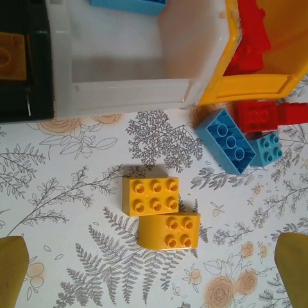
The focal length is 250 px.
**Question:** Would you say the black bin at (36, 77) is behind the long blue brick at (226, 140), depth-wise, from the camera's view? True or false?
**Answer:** False.

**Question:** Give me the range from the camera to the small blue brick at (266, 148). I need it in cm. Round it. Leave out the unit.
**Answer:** 27

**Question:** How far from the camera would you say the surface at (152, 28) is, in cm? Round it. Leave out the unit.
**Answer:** 24

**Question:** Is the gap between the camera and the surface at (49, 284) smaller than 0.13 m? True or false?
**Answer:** False.

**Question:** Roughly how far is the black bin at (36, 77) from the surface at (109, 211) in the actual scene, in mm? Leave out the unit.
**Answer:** 127

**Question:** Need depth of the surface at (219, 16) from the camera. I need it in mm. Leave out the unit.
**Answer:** 175

